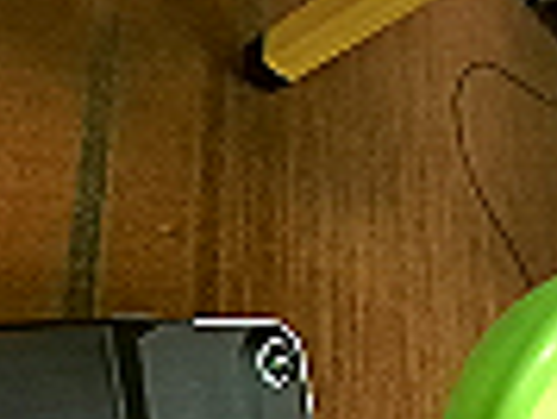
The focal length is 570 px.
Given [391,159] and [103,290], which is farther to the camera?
[391,159]

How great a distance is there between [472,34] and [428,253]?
957mm

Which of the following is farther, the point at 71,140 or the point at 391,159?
the point at 391,159

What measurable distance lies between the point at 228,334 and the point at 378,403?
0.669m

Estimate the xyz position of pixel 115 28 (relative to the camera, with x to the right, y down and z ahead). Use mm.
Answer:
(-266, -301, 994)

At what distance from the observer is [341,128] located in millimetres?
1348

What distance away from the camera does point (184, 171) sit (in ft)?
3.341

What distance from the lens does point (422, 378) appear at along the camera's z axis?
1354 mm

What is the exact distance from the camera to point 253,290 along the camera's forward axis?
1.057m

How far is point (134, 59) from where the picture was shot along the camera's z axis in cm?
100.3

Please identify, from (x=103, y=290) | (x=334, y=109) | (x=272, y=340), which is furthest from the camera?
(x=334, y=109)

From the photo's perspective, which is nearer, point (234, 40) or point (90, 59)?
point (90, 59)

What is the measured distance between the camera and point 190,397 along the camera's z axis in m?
0.634

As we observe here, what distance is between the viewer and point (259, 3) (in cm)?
124.3

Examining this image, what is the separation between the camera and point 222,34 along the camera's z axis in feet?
3.783

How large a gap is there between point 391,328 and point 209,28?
0.766 meters

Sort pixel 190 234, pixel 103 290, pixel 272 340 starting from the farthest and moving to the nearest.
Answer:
1. pixel 190 234
2. pixel 103 290
3. pixel 272 340

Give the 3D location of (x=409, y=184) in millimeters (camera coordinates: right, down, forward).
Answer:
(355, -67, 1503)

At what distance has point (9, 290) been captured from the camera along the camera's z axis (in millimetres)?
791

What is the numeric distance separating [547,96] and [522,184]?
0.645 meters

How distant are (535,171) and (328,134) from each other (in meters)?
1.223

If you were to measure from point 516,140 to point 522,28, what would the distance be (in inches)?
24.30

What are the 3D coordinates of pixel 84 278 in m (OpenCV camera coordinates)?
(-0.280, 0.102, 0.859)
